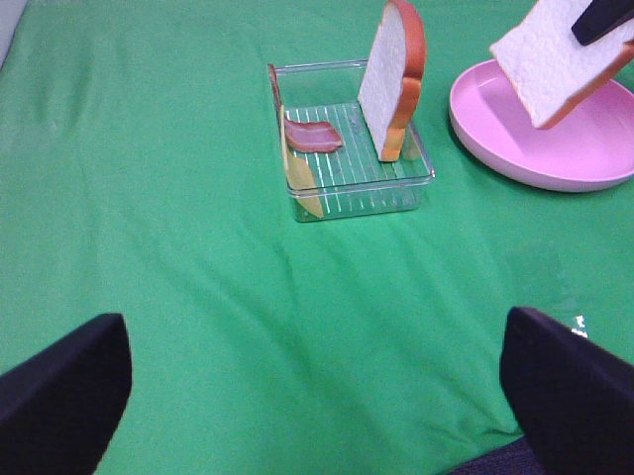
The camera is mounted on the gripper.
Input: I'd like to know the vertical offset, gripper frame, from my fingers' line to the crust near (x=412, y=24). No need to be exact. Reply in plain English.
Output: Looking through the wrist camera, the vertical separation between the gripper's forward line and the crust near (x=412, y=24) is 77 mm up.
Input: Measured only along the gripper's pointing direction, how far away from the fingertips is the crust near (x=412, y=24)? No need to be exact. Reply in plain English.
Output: In the gripper's forward direction, the gap from the tips to the crust near (x=412, y=24) measures 362 mm.
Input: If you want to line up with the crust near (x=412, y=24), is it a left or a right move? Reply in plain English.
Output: With respect to the fingers, the crust near (x=412, y=24) is located on the right.
